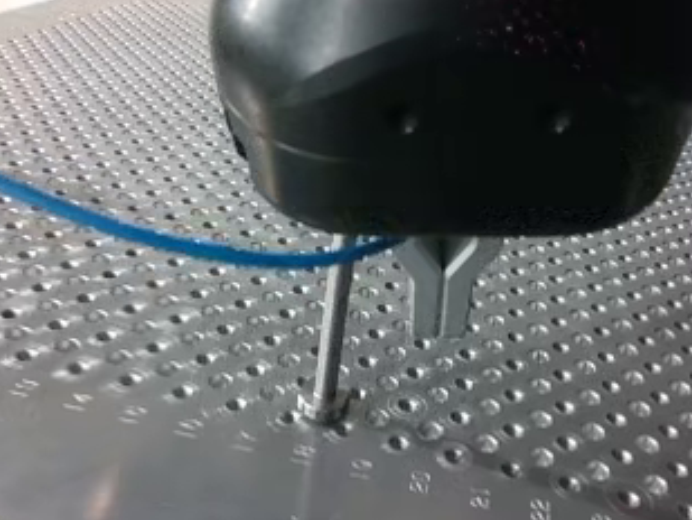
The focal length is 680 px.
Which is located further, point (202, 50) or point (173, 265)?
point (202, 50)

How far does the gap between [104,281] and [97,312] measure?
2.2 centimetres

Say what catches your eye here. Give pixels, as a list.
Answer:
- thin blue cable [131,229]

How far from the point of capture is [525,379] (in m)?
0.274

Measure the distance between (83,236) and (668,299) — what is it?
0.293 meters

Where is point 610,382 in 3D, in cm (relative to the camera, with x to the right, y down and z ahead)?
(11.1, 5.1, 28.0)

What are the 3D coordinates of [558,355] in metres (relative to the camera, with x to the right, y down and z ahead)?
(0.093, 0.042, 0.292)

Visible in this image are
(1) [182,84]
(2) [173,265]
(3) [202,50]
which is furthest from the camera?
(3) [202,50]

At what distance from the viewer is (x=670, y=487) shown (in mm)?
232

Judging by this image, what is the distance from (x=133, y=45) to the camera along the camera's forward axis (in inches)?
24.20

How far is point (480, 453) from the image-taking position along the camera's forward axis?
0.236 m

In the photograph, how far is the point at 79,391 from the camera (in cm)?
24.3

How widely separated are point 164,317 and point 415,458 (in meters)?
0.121

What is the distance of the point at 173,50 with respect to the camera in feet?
2.026

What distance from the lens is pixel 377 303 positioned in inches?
12.24

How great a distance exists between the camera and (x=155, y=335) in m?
0.274

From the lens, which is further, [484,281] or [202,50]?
[202,50]

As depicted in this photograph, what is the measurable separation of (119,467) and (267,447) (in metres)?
0.046
